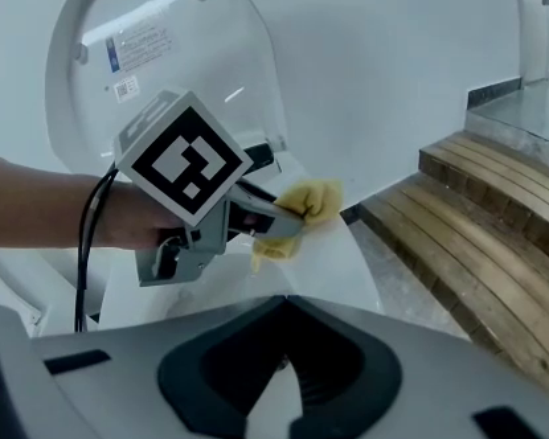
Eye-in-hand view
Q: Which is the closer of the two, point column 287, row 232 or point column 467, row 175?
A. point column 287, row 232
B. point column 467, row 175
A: A.
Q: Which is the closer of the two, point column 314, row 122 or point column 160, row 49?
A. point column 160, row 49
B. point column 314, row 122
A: A.
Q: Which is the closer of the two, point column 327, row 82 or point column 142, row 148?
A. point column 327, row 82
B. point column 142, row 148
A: B.
